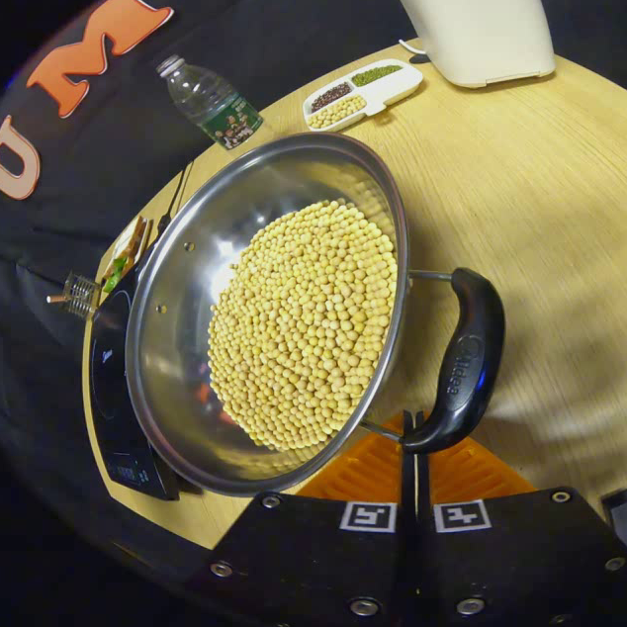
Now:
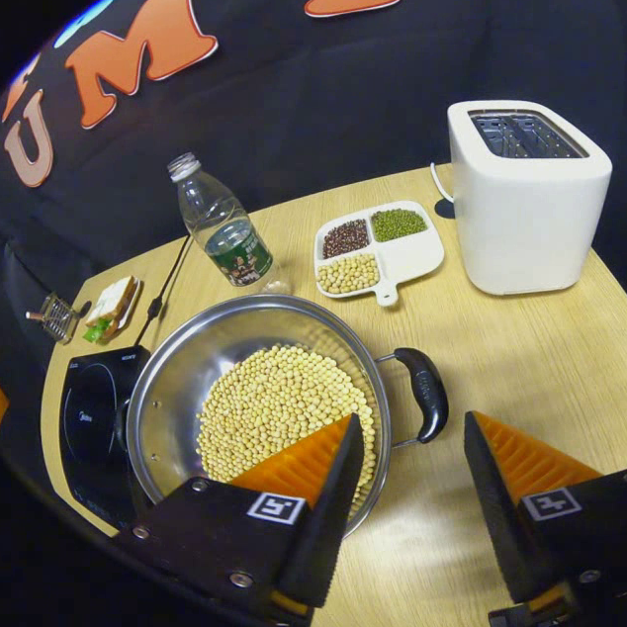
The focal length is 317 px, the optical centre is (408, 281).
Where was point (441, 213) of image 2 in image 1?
[416, 62]
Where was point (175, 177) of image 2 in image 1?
[164, 73]
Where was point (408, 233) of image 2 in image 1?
[386, 74]
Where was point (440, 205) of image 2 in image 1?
[414, 58]
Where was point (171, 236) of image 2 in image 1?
[170, 177]
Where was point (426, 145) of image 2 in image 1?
[389, 31]
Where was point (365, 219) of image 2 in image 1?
[345, 81]
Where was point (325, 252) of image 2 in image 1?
[313, 109]
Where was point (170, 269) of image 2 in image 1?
[174, 195]
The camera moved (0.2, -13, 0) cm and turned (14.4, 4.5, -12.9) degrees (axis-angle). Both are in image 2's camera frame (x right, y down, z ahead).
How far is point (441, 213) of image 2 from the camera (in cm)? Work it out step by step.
Match in image 1: (416, 62)
Lens distortion: too large to triangulate
Estimated depth: about 39.5 cm
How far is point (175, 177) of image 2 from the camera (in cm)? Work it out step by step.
Match in image 1: (164, 73)
Lens distortion: too large to triangulate
Estimated depth: about 20.1 cm
